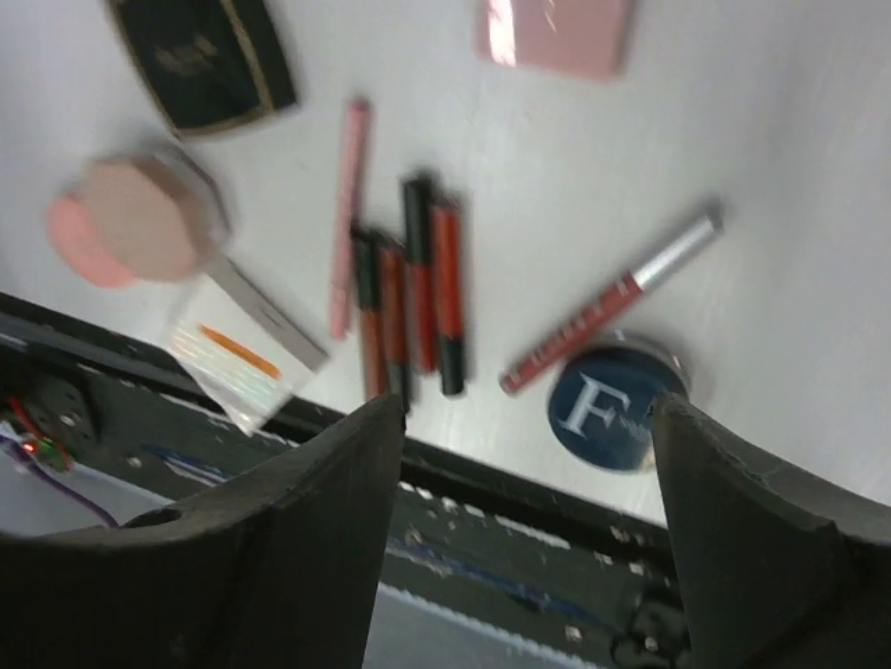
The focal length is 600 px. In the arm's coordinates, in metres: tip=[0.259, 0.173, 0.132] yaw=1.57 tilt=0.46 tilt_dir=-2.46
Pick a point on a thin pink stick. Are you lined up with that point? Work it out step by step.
Thin pink stick: pixel (355, 126)
Going straight down, the gripper lands at: (616, 233)
Gap right in the picture ≈ -0.113 m
Gap up in the picture ≈ 0.038 m
Picture right, in the arm's axes = (cos(yaw), sin(yaw)) = (cos(1.57), sin(1.57)) = (0.001, 1.000)
Picture up, in the arm's axes = (-sin(yaw), cos(yaw)) = (-1.000, 0.001)
Move = gap right × picture right + gap up × picture up = -0.113 × (0.001, 1.000) + 0.038 × (-1.000, 0.001) = (-0.038, -0.113) m
Target = tip + move = (0.259, 0.173) + (-0.038, -0.113) = (0.221, 0.060) m
Distance to move = √((-0.038)² + (-0.113)²) = 0.119 m
Lined up (within 0.02 m)? 0.119 ≥ 0.02, so no
